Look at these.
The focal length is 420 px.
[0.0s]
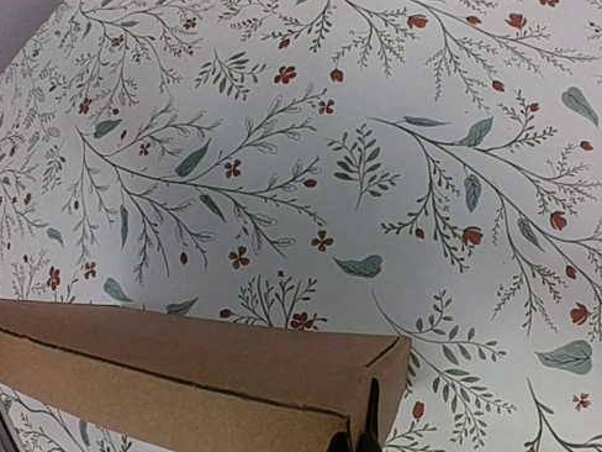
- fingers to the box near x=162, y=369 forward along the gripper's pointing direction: 14 millimeters
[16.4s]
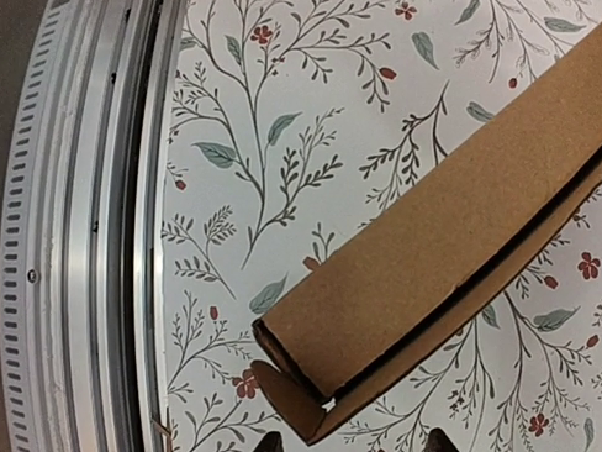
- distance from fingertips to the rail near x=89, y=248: 261 millimeters
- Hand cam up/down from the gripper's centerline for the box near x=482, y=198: up
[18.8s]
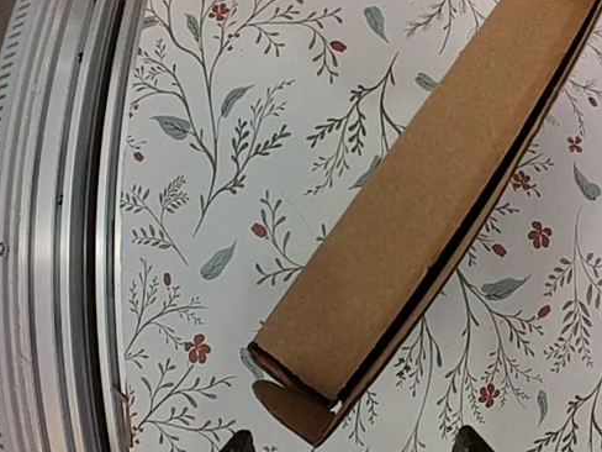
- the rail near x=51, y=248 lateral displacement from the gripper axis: left by 223 millimeters
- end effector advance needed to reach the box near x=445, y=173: 56 millimeters
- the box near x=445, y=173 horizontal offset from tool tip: right by 28 millimeters
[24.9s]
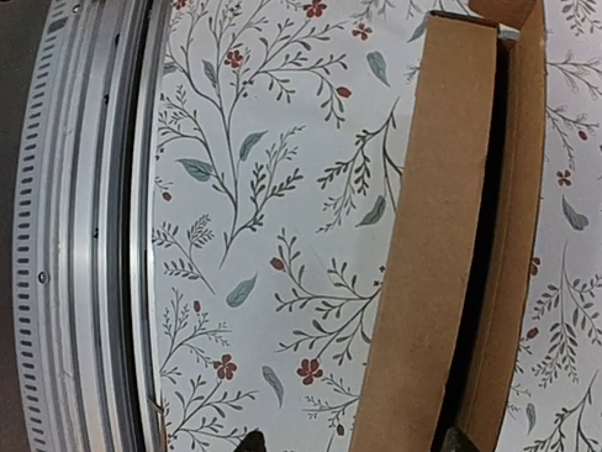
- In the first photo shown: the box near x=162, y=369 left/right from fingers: left by 51 millimeters
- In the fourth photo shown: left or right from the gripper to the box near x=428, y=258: right
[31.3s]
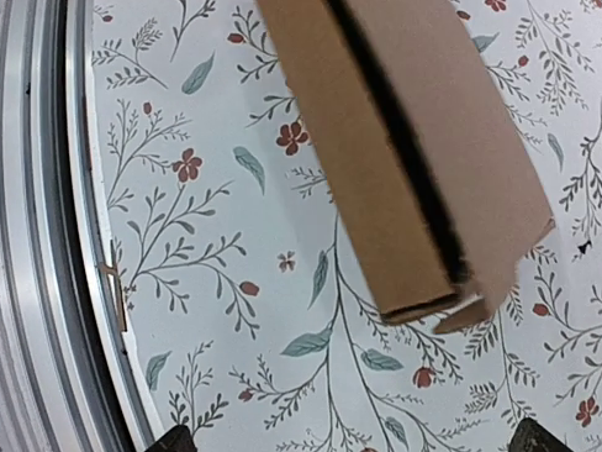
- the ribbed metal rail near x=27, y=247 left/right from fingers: left by 213 millimeters
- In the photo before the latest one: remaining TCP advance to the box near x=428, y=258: 70 millimeters
